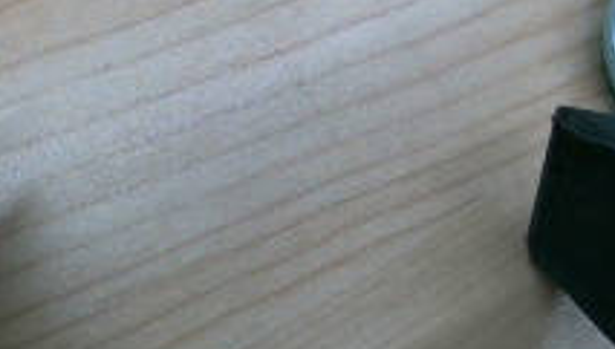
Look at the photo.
I'd like the distance from the camera to pixel (307, 4). Answer: 4.6in
What's the length of the vector from pixel (241, 33) to pixel (319, 209)? Answer: 1.4in
Estimate the distance between the camera and pixel (368, 99). Answer: 4.4in
